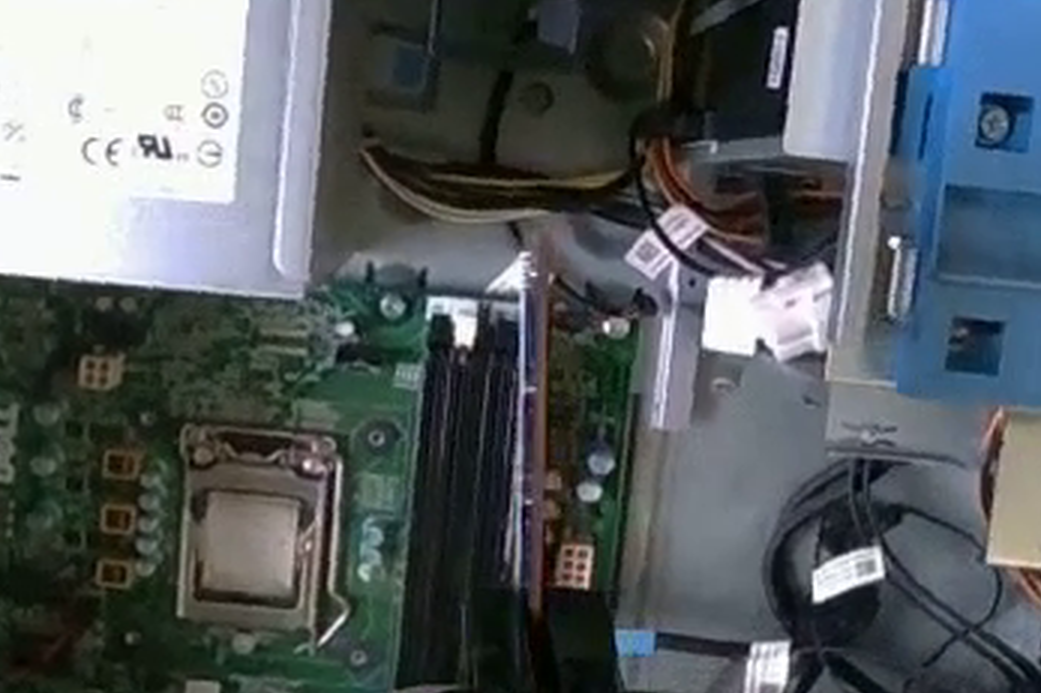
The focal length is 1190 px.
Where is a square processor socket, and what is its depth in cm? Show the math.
Position in the image: (256, 490)
Endpoints: (261, 627), (265, 432)
Span in the image = √((265 − 261)² + (627 − 432)²) = 195 px
Physical span ≈ 6.5 cm
Distance = focal length × physical span ÷ span in the image = 1190 × 6.5 ÷ 195 = 39.7 cm
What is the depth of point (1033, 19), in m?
0.222
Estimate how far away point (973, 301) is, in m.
0.228
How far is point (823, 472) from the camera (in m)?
0.399
